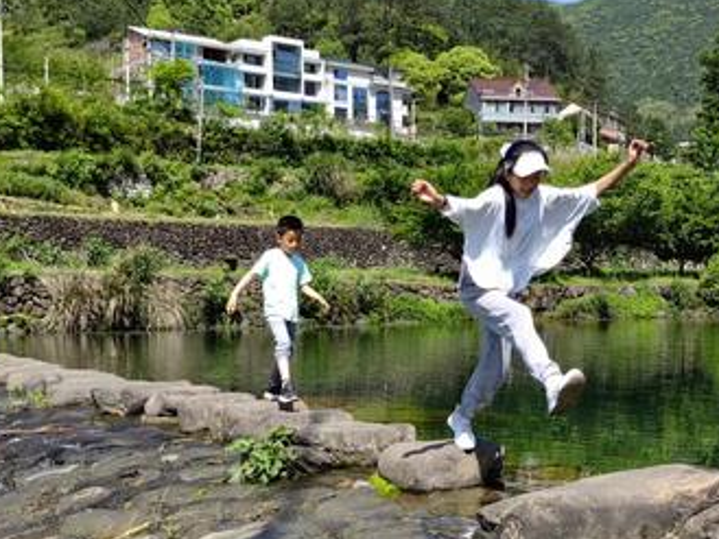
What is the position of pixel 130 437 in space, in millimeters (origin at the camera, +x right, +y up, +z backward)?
(-2152, -1589, -9585)

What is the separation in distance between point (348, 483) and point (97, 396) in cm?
547

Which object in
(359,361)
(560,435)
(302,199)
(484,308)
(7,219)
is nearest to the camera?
(484,308)

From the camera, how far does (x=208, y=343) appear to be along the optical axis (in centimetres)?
2700

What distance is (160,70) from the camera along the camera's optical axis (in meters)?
62.9

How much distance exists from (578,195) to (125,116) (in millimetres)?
50130

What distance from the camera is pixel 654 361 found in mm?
21048

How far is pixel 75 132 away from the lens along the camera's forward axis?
50.4m

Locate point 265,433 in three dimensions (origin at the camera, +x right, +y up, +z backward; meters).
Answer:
(-0.73, -1.27, -7.82)

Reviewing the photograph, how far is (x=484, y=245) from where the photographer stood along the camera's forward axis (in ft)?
19.1

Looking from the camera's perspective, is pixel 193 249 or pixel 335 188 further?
pixel 335 188

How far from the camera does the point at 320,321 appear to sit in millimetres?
34590

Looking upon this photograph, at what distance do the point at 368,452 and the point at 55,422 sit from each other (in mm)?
4792

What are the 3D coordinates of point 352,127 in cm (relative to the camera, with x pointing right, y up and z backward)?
(-41, 1017, -7387)

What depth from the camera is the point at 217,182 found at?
173 feet

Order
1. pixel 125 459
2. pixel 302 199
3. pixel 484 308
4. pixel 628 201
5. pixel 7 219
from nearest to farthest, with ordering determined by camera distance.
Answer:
pixel 484 308 < pixel 125 459 < pixel 7 219 < pixel 628 201 < pixel 302 199

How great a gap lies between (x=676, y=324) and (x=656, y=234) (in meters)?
9.65

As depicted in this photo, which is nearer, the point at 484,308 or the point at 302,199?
the point at 484,308

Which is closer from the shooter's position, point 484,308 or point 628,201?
point 484,308

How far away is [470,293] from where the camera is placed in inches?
235

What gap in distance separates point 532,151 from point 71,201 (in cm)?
4125

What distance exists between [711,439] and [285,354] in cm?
494

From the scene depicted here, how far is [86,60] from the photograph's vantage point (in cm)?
8053
